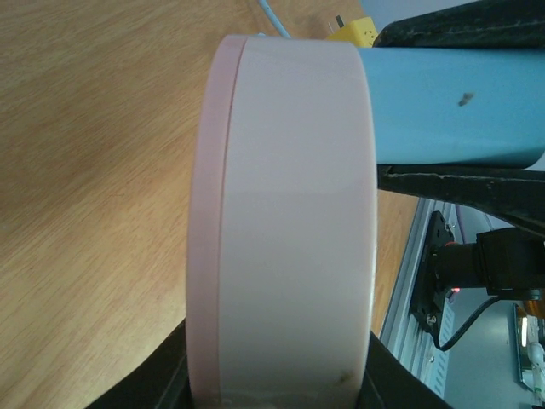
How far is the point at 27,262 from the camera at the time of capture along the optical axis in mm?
175

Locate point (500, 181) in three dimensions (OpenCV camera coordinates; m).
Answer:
(0.051, -0.004, 0.072)

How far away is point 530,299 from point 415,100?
0.464 meters

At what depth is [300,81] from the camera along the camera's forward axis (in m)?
0.057

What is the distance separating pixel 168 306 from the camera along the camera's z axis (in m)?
0.221

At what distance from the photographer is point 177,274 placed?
0.755 feet

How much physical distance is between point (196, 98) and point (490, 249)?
0.409m

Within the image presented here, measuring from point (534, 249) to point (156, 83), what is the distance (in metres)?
0.464

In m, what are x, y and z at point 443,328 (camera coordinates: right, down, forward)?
(0.251, 0.183, 0.479)

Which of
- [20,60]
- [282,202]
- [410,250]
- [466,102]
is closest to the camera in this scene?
[282,202]

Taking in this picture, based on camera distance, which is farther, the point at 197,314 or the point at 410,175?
the point at 410,175

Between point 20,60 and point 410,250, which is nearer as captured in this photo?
point 20,60

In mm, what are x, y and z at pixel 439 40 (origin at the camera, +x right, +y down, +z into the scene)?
(38, -36, 74)

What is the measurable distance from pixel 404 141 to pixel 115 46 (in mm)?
233

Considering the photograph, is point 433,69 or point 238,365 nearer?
point 238,365

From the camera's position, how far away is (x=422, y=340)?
0.438 meters

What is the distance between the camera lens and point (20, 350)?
0.165 meters

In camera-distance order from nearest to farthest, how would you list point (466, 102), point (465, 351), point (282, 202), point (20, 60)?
point (282, 202), point (466, 102), point (20, 60), point (465, 351)

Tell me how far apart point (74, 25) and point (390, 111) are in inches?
9.17

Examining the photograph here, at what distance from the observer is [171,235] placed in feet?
0.765

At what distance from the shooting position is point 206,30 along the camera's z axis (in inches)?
11.64

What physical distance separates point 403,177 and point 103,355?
0.193 meters

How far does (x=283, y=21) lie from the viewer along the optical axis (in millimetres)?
378
